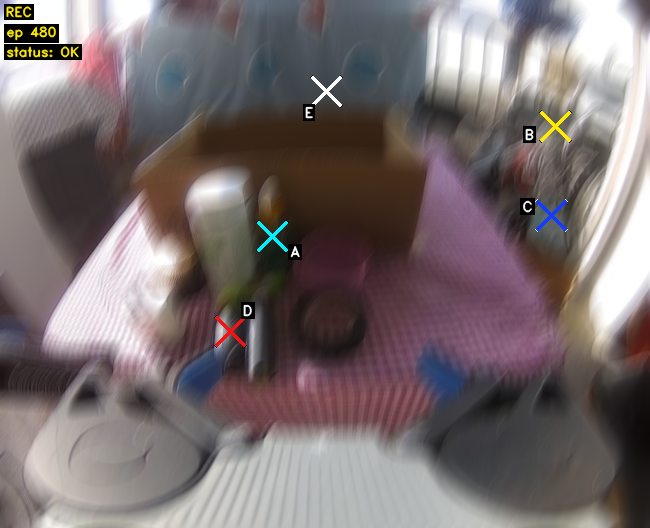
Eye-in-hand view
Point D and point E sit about 151.8cm from each other.
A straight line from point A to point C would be 124.4cm long.
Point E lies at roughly 136.6cm from the camera.
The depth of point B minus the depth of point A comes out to 81.2cm.
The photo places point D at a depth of 23.4cm.
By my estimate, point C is 97.7cm from the camera.
